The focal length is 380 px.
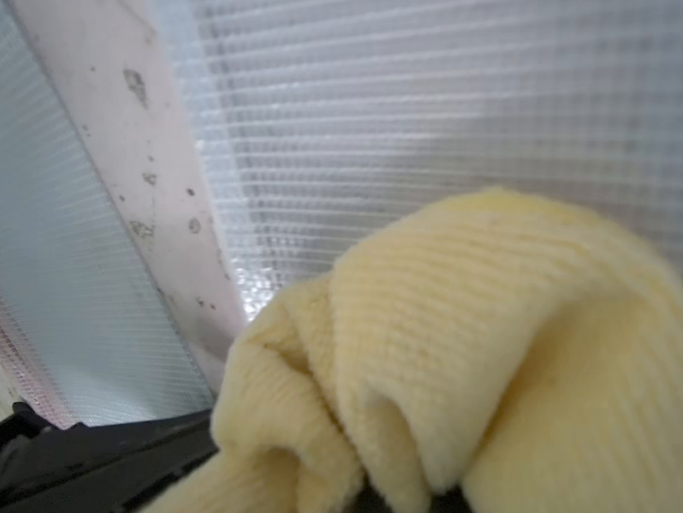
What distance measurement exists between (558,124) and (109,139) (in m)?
0.129

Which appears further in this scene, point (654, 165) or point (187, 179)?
point (187, 179)

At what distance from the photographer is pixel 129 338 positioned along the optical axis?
0.180 meters

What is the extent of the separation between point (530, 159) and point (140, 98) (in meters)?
0.105

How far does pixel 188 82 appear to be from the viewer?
101 mm

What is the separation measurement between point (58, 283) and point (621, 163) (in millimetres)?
221

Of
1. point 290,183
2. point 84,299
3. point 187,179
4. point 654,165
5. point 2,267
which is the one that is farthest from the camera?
point 2,267

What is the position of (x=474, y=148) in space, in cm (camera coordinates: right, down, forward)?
(2.6, -1.9, 6.8)

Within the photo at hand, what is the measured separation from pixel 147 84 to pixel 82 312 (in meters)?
0.124

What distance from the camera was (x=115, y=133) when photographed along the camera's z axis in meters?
0.126

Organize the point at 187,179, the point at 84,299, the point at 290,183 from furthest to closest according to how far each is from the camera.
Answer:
the point at 84,299 → the point at 187,179 → the point at 290,183

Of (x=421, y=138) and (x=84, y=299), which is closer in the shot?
(x=421, y=138)

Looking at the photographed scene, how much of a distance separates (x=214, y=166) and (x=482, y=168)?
7.3 centimetres

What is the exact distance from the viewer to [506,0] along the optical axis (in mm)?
56

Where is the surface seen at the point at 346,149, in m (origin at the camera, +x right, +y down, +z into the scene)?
(0.002, -0.022, 0.083)

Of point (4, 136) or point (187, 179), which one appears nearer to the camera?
point (187, 179)

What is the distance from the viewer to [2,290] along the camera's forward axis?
0.236 m

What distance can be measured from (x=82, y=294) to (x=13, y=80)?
82 millimetres

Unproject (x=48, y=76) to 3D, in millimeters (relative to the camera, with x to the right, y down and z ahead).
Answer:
(-89, -53, 132)

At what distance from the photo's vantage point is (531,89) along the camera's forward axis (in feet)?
0.192

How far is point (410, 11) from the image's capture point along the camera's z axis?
0.212 ft

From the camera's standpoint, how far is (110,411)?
0.759 feet

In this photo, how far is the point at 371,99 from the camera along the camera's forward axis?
0.247ft
